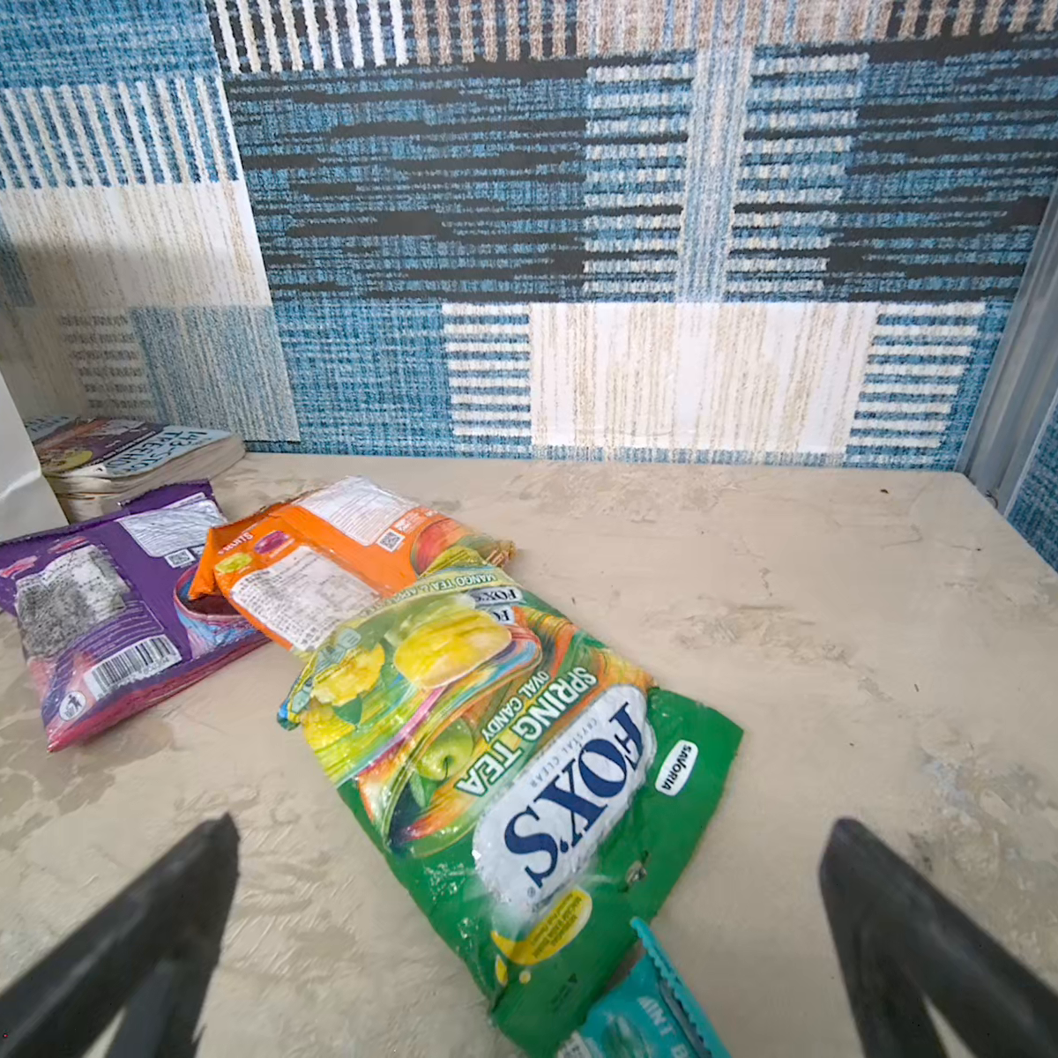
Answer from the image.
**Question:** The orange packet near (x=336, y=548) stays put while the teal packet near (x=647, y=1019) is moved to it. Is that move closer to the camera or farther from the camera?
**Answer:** Farther

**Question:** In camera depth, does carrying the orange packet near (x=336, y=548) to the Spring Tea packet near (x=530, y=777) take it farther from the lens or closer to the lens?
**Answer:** Closer

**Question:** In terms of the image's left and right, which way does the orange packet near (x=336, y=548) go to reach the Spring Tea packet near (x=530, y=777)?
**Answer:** Right

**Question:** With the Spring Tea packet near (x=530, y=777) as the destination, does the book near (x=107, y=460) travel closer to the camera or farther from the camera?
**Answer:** Closer

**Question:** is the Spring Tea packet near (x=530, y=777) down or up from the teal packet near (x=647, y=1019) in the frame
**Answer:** Up

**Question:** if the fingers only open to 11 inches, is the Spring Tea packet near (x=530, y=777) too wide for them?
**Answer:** No

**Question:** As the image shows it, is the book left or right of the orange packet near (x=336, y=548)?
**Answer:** Left

